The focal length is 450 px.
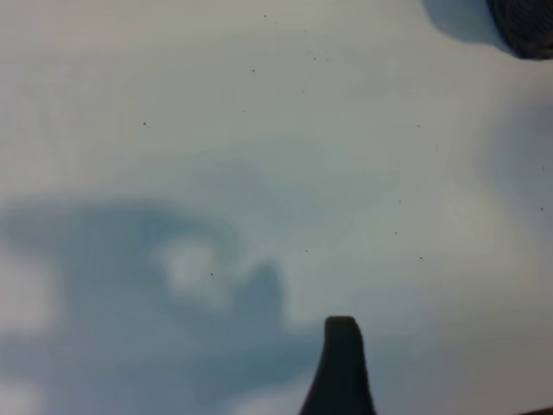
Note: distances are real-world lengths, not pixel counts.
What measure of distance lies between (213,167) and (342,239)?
0.293 feet

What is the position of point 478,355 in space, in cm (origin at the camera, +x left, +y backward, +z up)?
(-11.2, -25.7, -9.1)

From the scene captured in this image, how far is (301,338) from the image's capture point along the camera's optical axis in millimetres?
250

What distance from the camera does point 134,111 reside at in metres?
0.276

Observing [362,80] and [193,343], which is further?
[362,80]

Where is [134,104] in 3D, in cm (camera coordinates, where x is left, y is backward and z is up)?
(9.1, -27.7, 5.7)

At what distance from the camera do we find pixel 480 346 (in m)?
0.258

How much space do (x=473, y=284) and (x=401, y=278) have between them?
0.143ft

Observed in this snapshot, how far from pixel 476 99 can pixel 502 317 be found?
0.475ft

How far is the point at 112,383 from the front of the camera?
0.770 feet

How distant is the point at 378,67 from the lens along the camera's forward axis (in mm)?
308

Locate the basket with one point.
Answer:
[529, 26]

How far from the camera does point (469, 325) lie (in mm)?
261

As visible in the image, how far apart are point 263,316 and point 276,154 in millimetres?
98

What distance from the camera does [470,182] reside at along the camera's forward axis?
29.0cm

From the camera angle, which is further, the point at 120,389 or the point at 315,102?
the point at 315,102

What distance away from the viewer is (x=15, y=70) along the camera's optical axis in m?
0.276

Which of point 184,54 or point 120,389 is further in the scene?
point 184,54
